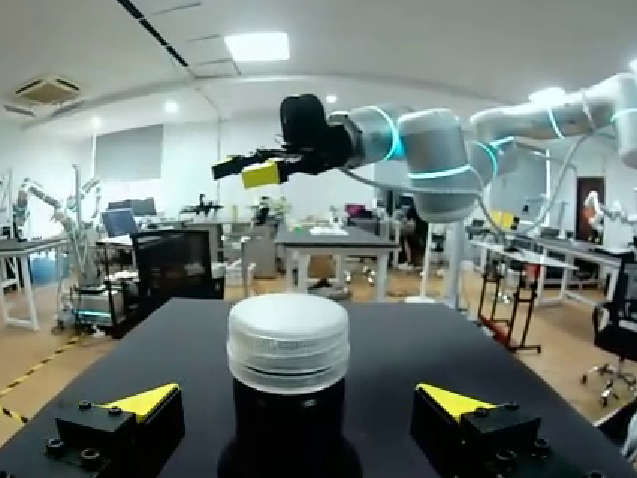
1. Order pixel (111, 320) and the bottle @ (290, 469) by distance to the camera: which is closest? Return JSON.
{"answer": "bottle @ (290, 469)"}
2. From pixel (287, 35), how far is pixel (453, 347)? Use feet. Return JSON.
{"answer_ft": 8}
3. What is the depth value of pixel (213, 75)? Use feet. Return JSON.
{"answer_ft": 9}
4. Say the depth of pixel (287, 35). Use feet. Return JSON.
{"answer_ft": 7}
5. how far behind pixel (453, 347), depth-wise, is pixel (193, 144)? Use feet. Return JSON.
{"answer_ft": 10}
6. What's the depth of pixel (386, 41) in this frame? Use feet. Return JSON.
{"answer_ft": 7}
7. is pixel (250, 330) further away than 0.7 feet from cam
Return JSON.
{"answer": false}
